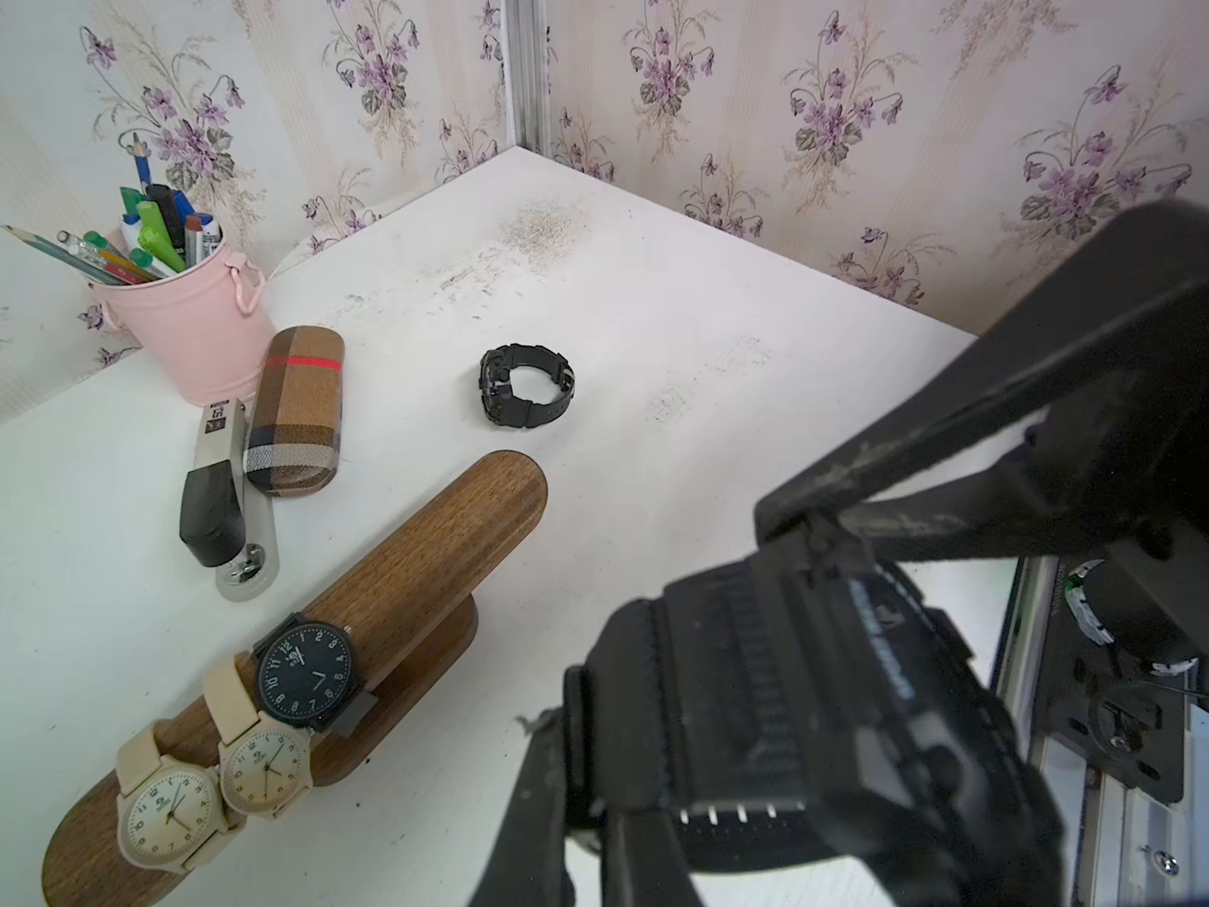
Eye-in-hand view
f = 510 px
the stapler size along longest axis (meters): 0.142
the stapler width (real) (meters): 0.060
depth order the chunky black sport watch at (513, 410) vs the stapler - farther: chunky black sport watch
